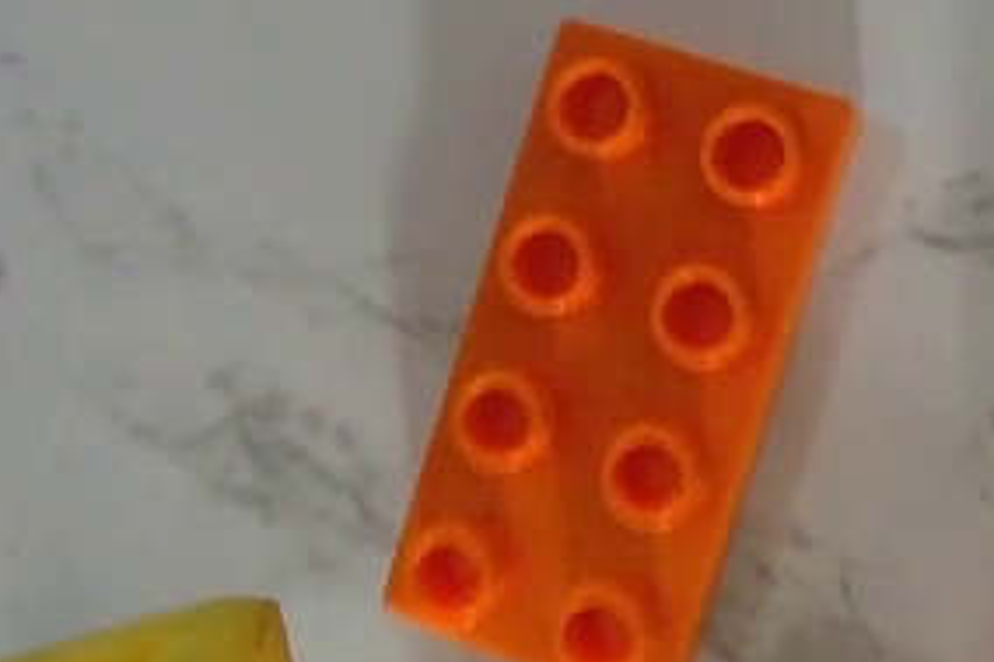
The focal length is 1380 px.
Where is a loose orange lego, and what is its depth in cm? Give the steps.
Pixel: (621, 366)
Opposite edges: (466, 318), (770, 412)
Size in the image = √((770 - 466)² + (412 - 318)²) = 318 px
Real size ≈ 3.2 cm
Depth = focal length · real size / size in the image = 1380 · 3.2 / 318 = 13.9 cm
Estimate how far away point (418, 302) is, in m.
0.15
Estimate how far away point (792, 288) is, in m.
0.13
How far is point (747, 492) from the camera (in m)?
0.14
